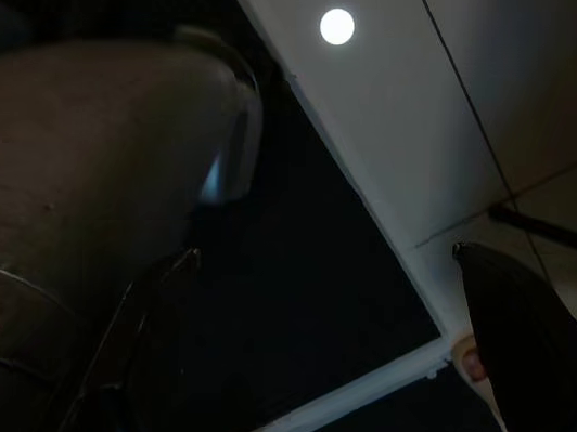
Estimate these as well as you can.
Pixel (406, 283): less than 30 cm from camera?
No.
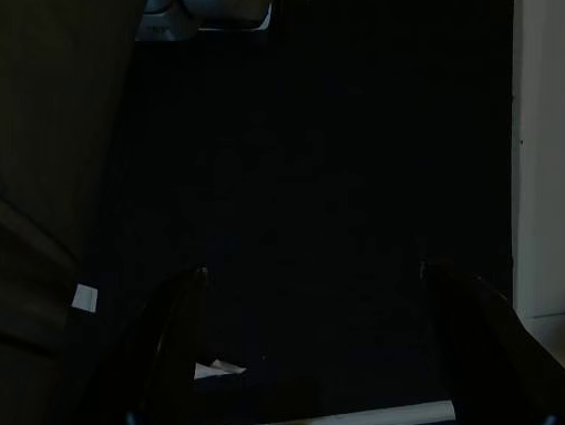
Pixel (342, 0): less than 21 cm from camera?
No.
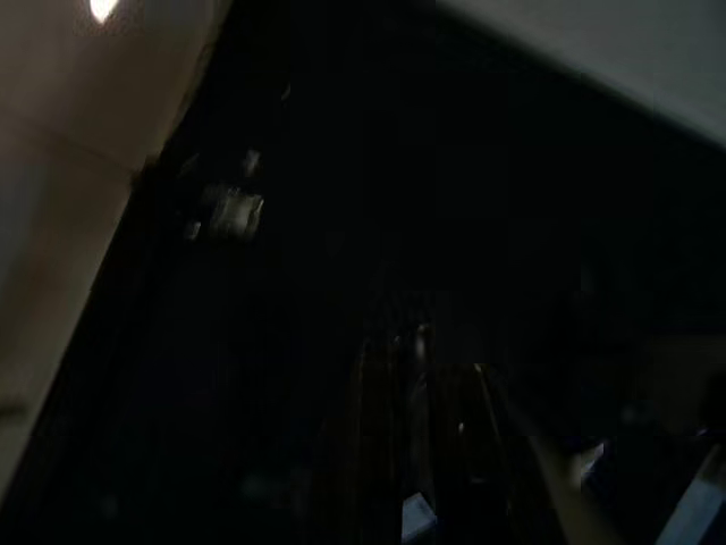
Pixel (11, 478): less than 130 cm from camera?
Yes.
